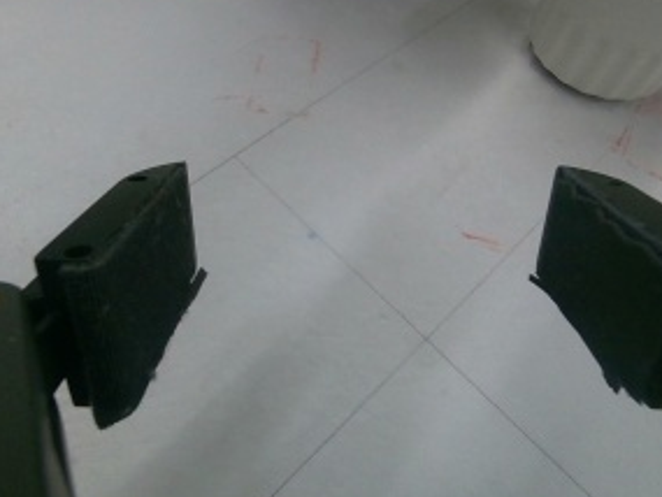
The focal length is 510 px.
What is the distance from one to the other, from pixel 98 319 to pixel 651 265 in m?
0.083

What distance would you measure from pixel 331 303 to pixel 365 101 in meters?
0.087

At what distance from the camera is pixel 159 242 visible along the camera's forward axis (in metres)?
0.091

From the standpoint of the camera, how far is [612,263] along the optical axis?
0.085 m

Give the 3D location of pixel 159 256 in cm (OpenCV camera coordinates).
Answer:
(-3.1, 0.1, 9.2)

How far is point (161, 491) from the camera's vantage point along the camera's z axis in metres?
0.128

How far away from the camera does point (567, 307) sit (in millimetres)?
99

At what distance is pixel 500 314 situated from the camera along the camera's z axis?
0.159 m

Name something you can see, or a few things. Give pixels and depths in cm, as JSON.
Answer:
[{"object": "cup", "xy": [639, 22], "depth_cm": 16.9}]

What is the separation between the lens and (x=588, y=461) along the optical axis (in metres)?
0.139

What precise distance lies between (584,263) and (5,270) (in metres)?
0.159

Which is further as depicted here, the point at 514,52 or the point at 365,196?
the point at 514,52

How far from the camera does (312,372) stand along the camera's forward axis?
14.6 cm

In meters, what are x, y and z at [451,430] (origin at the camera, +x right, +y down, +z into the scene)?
(0.034, 0.051, 0.141)

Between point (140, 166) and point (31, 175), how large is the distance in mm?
36

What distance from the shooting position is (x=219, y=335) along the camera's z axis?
0.150m

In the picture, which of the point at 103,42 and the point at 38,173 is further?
the point at 103,42

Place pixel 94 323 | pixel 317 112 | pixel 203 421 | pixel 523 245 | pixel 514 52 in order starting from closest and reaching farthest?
pixel 94 323 < pixel 203 421 < pixel 523 245 < pixel 317 112 < pixel 514 52
